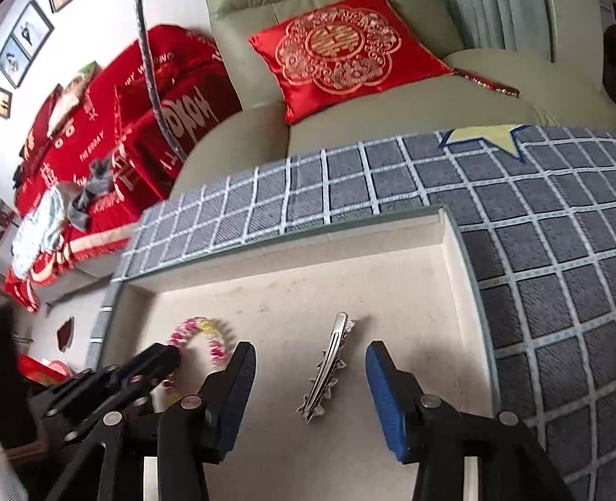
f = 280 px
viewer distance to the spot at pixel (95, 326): 27 centimetres.
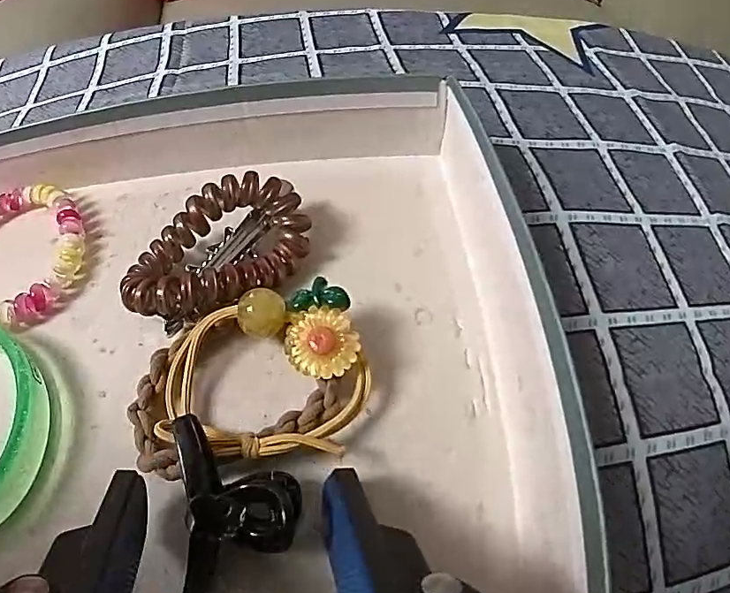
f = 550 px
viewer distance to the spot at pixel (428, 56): 26 centimetres.
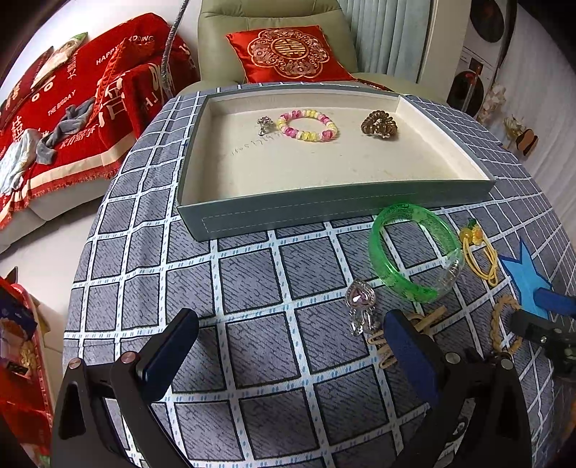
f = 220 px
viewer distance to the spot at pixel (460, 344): 10 centimetres.
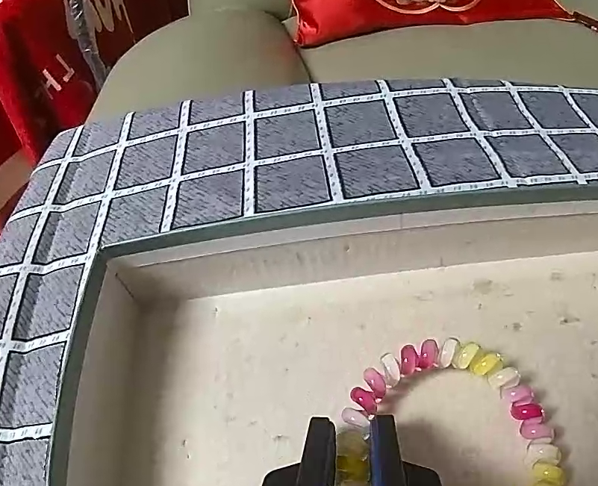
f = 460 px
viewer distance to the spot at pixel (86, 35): 50 centimetres.
